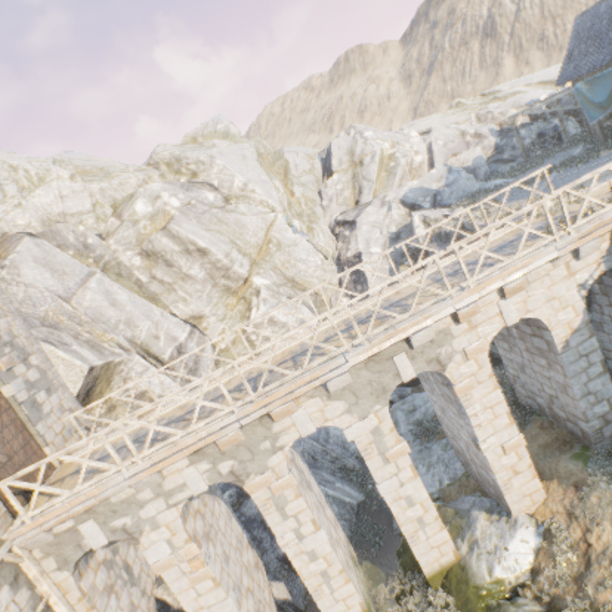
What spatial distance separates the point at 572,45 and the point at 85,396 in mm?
31757

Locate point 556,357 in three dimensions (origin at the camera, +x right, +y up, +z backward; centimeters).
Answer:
(694, -141, -1277)

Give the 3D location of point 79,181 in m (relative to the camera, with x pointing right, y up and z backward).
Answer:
(-12.72, 7.02, -27.39)

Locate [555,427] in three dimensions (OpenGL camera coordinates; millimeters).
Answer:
(8025, -3918, -14794)

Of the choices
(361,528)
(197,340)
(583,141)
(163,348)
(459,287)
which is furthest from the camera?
(583,141)

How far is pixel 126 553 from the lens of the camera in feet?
48.2

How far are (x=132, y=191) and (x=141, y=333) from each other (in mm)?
10874

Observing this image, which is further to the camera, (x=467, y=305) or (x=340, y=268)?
(x=340, y=268)

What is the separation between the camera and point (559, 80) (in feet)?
90.8

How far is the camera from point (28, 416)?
48.2ft

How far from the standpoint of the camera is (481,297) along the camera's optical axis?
474 inches

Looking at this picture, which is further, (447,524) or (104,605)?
(447,524)

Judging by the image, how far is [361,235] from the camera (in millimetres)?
29177

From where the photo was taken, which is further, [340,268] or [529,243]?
[340,268]

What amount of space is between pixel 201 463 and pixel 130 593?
5559 millimetres

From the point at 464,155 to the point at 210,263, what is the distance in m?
18.8

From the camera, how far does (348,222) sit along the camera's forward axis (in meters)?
30.3

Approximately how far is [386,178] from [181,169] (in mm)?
13665

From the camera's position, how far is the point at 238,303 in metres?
27.1

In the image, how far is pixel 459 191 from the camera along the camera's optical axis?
2757cm

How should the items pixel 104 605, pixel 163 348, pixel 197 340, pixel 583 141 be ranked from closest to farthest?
pixel 104 605 < pixel 163 348 < pixel 197 340 < pixel 583 141

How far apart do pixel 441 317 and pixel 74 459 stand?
942 centimetres

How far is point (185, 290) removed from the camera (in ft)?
87.2
